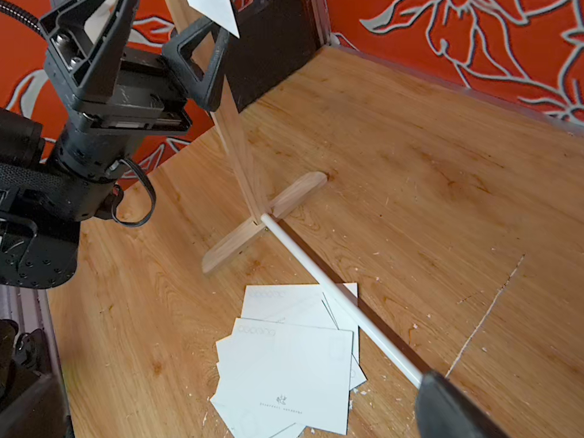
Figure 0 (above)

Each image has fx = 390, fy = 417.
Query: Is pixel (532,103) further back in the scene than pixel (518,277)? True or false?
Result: true
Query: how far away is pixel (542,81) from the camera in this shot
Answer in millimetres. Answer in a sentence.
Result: The range from the camera to pixel (542,81) is 573 mm.
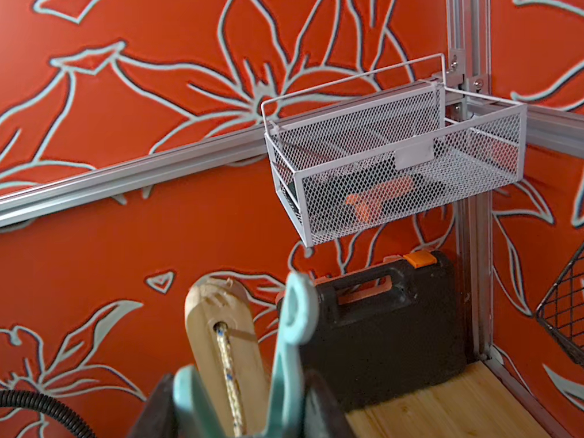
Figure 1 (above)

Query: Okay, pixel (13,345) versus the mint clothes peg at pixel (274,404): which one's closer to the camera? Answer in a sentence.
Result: When pixel (13,345) and the mint clothes peg at pixel (274,404) are compared by distance to the camera, the closer is the mint clothes peg at pixel (274,404).
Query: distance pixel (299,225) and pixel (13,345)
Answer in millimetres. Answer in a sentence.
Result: The straight-line distance between pixel (299,225) and pixel (13,345) is 461 mm.
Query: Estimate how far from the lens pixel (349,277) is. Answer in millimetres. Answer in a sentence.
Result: From where the picture was taken, pixel (349,277) is about 618 mm away.
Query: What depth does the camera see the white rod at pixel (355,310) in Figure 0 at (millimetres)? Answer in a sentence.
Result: The camera sees the white rod at pixel (355,310) in Figure 0 at a depth of 452 mm.
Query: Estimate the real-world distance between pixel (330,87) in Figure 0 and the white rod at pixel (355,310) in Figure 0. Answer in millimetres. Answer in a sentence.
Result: The straight-line distance between pixel (330,87) in Figure 0 and the white rod at pixel (355,310) in Figure 0 is 442 mm.
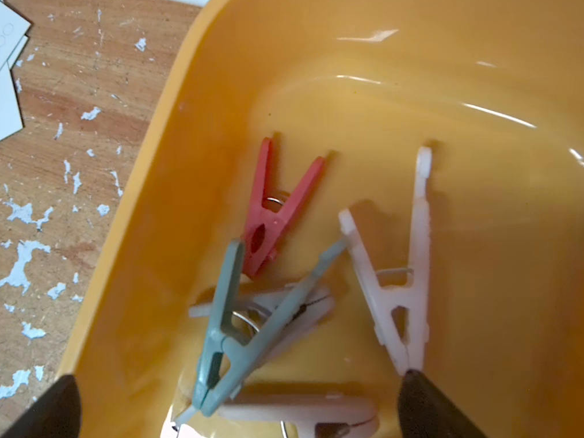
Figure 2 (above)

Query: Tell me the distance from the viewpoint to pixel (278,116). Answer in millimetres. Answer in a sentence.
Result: The distance from the camera to pixel (278,116) is 176 mm.
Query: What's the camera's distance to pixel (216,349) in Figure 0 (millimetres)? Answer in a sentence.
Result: Measured from the camera, pixel (216,349) in Figure 0 is 484 mm away.
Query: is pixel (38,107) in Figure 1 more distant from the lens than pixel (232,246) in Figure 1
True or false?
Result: false
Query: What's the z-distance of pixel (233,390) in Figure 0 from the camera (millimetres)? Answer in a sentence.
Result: As far as I can tell, pixel (233,390) in Figure 0 is 448 mm from the camera.
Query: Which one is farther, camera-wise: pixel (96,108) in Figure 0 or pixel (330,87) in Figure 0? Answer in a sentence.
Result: Measured from the camera, the farther of pixel (96,108) in Figure 0 and pixel (330,87) in Figure 0 is pixel (330,87) in Figure 0.
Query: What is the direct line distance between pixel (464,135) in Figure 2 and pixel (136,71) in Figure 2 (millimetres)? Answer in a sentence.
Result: In the real scene, pixel (464,135) in Figure 2 and pixel (136,71) in Figure 2 are separated by 160 mm, point to point.
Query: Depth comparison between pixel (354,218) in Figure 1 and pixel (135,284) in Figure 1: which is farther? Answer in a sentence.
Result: Of pixel (354,218) in Figure 1 and pixel (135,284) in Figure 1, the more distant from the viewpoint is pixel (135,284) in Figure 1.
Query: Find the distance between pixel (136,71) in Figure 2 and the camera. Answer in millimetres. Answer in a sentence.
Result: The distance between the lens and pixel (136,71) in Figure 2 is 191 mm.
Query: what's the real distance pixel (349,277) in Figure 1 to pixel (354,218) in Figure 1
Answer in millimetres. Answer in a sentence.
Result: Measured point to point, pixel (349,277) in Figure 1 and pixel (354,218) in Figure 1 are 213 mm apart.
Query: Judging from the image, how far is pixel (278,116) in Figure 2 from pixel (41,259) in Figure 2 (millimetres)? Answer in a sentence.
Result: Measured in 3D, the distance from pixel (278,116) in Figure 2 to pixel (41,259) in Figure 2 is 140 mm.
